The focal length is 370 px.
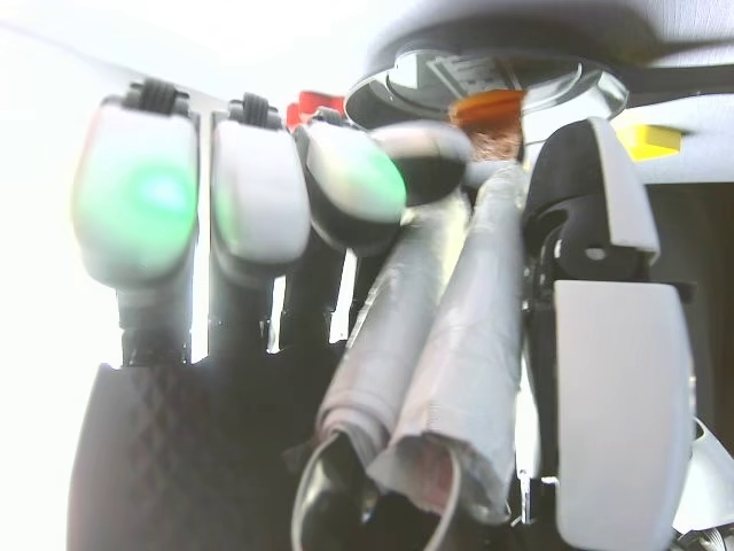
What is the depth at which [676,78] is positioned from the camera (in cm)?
16.1

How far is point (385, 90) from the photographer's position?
9.43 inches

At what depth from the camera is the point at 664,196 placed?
0.499m

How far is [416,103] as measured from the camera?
0.252 m

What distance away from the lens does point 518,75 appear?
7.65 inches

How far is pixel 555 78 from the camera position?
0.623 feet

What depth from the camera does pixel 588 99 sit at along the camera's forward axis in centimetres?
19.8

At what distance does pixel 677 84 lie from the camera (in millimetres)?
161
